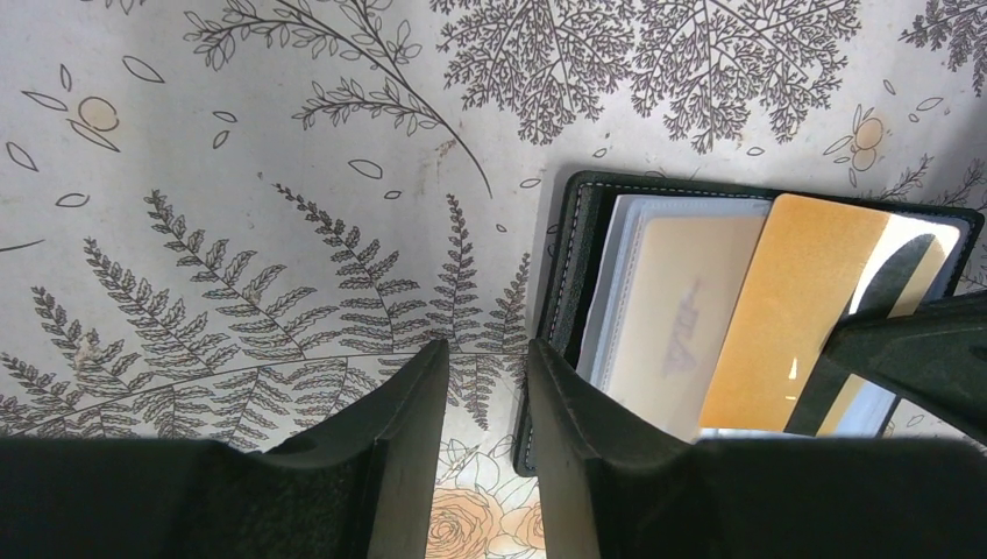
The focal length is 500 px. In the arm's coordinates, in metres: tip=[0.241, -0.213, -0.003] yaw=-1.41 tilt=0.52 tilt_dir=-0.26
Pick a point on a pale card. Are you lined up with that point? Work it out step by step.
Pale card: pixel (675, 303)
Spot straight below the gripper: (486, 341)
Offset right in the picture ≈ 0.060 m
Offset up in the picture ≈ 0.008 m
Picture right, in the arm's axes = (cos(yaw), sin(yaw)) = (cos(-1.41), sin(-1.41)) = (0.160, -0.987)
Picture up, in the arm's axes = (-sin(yaw), cos(yaw)) = (0.987, 0.160)
Move = offset right × picture right + offset up × picture up = 0.060 × (0.160, -0.987) + 0.008 × (0.987, 0.160) = (0.017, -0.058) m
Goal = tip + move = (0.241, -0.213) + (0.017, -0.058) = (0.258, -0.271) m
Distance to move = √(0.017² + (-0.058)²) = 0.060 m
Lined up (within 0.02 m)? 0.060 ≥ 0.02, so no
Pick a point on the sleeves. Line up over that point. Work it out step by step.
Sleeves: pixel (792, 303)
Spot straight below the gripper: (486, 341)
Offset right in the picture ≈ 0.099 m
Offset up in the picture ≈ 0.007 m
Picture right, in the arm's axes = (cos(yaw), sin(yaw)) = (cos(-1.41), sin(-1.41)) = (0.160, -0.987)
Picture up, in the arm's axes = (-sin(yaw), cos(yaw)) = (0.987, 0.160)
Move = offset right × picture right + offset up × picture up = 0.099 × (0.160, -0.987) + 0.007 × (0.987, 0.160) = (0.023, -0.097) m
Goal = tip + move = (0.241, -0.213) + (0.023, -0.097) = (0.264, -0.310) m
Distance to move = √(0.023² + (-0.097)²) = 0.100 m
Already lined up (within 0.02 m)? 0.100 ≥ 0.02, so no
